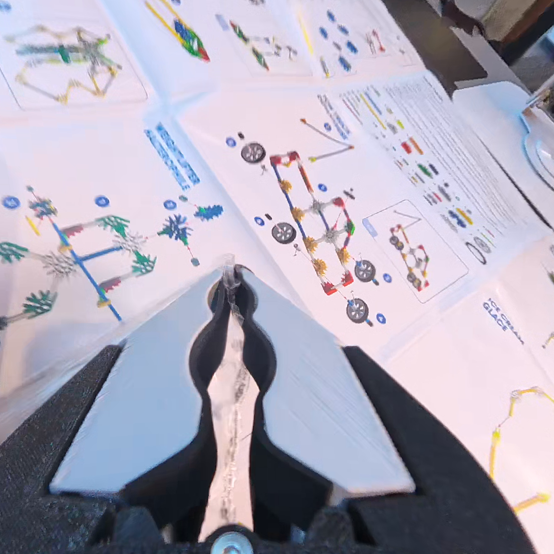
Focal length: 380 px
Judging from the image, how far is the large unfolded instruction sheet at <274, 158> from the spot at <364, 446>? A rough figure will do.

~208 millimeters

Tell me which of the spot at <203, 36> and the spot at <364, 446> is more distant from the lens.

the spot at <203, 36>

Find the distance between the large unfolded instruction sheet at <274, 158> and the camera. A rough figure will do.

~249 millimeters

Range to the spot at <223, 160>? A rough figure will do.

~228 millimeters

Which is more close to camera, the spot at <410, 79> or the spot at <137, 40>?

the spot at <137, 40>

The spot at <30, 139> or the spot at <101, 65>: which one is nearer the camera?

the spot at <30, 139>

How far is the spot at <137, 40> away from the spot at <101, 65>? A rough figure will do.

~35 millimeters

